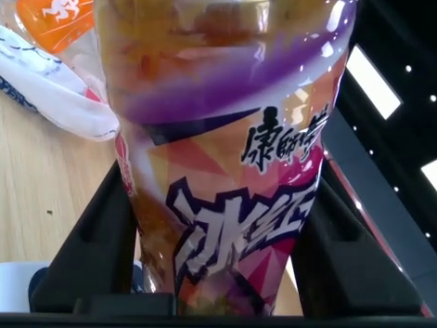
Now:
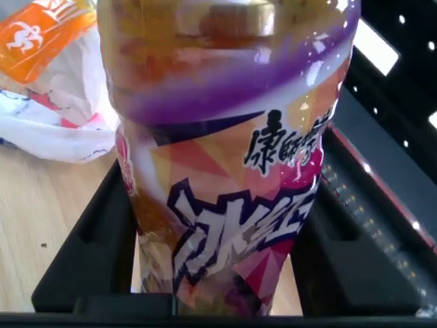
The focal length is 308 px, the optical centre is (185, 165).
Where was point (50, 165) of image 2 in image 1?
[64, 137]
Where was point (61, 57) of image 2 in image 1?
[88, 36]
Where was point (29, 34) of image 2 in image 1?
[66, 4]
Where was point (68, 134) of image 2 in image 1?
[89, 106]
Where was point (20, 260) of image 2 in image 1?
[26, 220]
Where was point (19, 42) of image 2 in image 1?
[55, 9]
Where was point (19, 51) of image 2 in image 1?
[54, 19]
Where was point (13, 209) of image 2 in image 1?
[25, 169]
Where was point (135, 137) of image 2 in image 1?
on the gripper
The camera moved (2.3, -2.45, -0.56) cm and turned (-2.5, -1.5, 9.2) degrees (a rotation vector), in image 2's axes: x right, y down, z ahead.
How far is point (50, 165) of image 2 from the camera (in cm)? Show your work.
Same point in image 1: (64, 137)
Lens distortion: small
With the camera's turn undone = (64, 137) rotated by (2.5, 1.5, -9.2) degrees = (69, 143)
Parallax in y = 143 - 165 = -22 px
Pixels from centre = 143 - 165 = -22 px
Depth = (focal length · move down - pixels from centre · move ahead) / parallax = (308 · (-2.45) - (-22) · (-0.56)) / (-22) = (-754.6 - 12.32) / (-22) = -766.92 / (-22) = 34.9 cm
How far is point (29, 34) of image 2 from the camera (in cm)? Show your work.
Same point in image 1: (66, 4)
Lens distortion: small
With the camera's turn undone = (66, 4) rotated by (2.5, 1.5, -9.2) degrees = (47, 9)
Parallax in y = 9 - 34 = -25 px
Pixels from centre = 9 - 165 = -156 px
Depth = (focal length · move down - pixels from centre · move ahead) / parallax = (308 · (-2.45) - (-156) · (-0.56)) / (-25) = (-754.6 - 87.36) / (-25) = -841.96 / (-25) = 33.7 cm
